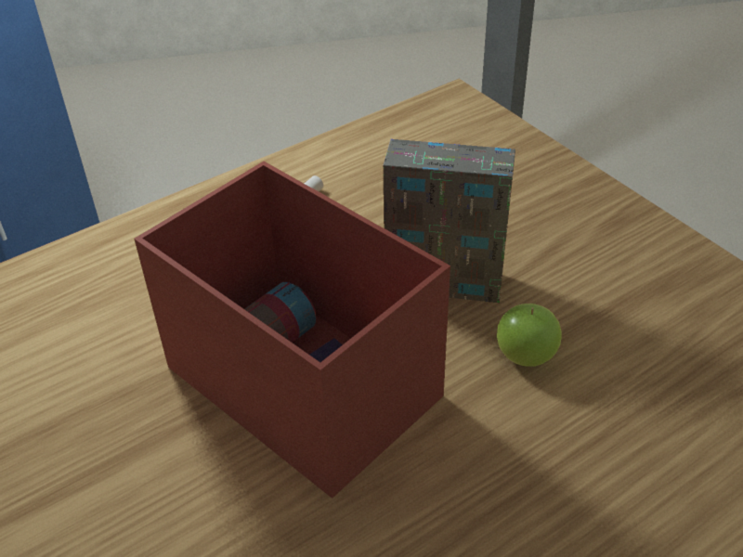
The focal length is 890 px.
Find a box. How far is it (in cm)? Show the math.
Pixel: (452, 209)
Edge pixels: (383, 213), (507, 226)
Apparent span = sqrt((507 - 383)^2 + (226 - 213)^2) = 125 px
Physical span: about 16.1 cm
Depth = focal length * physical span / apparent span = 890 * 16.1 / 125 = 114.6 cm
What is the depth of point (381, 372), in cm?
96.3
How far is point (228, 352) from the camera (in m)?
0.998
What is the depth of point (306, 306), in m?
1.156
